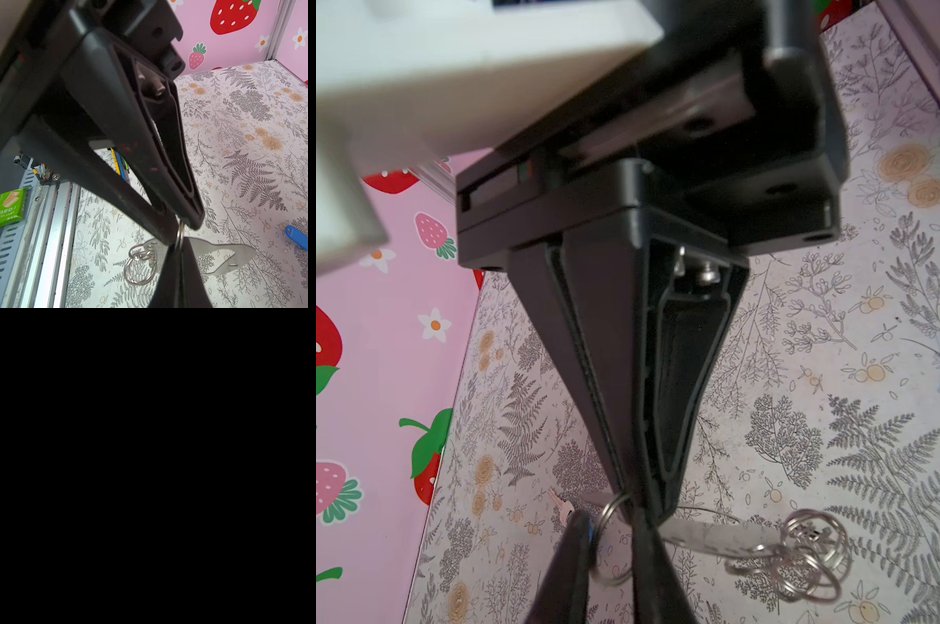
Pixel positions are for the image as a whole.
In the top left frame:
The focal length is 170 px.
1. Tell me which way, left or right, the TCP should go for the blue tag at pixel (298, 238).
Right.
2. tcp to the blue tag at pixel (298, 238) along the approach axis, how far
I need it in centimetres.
13.7 cm.
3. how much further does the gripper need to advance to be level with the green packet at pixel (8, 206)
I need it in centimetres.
20.0 cm.
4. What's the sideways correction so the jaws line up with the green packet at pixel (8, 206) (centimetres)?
33.9 cm left.
